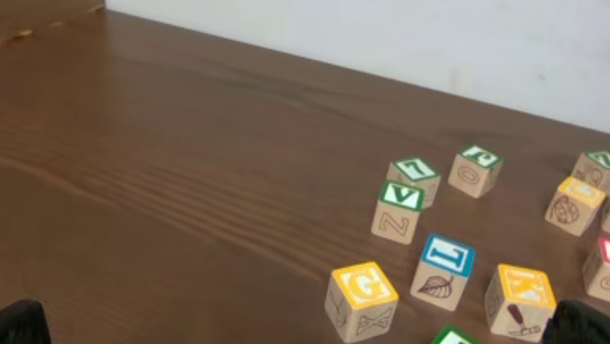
The scene depth at point 11,99 is 47.9 centimeters.
Straight-line distance, point 84,248 to point 203,205: 8.8 centimeters.
The depth of point 84,248 is 33.4 centimeters.
Checking point 382,97 against point 203,205, the one with less depth is point 203,205.
